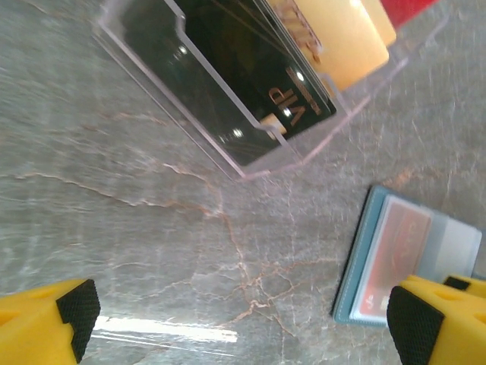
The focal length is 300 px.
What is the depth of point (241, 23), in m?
0.12
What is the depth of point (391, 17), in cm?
13.5
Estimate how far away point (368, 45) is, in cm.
12.9
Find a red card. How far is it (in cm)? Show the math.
Position in the image: (405, 226)
Opposite edges: (380, 315), (411, 205)
Size in pixels = sqrt((411 - 380)**2 + (315 - 205)**2) = 114 px
True size ~ 8.8 cm
Depth = focal length * true size / size in pixels = 300 * 8.8 / 114 = 23.2 cm
